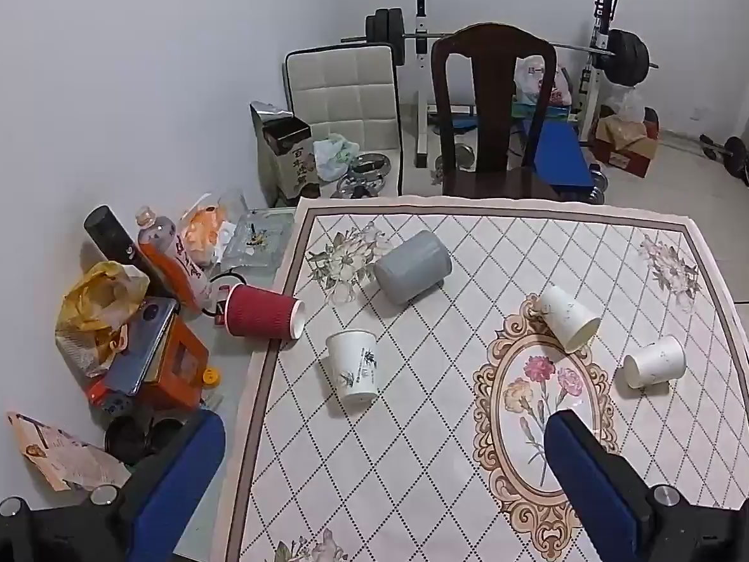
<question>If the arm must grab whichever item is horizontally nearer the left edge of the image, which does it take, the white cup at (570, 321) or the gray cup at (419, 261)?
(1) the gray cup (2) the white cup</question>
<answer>(1)</answer>
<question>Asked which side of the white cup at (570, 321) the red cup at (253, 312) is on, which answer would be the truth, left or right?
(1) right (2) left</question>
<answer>(2)</answer>
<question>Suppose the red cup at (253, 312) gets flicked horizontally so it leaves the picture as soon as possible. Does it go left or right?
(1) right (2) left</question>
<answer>(2)</answer>
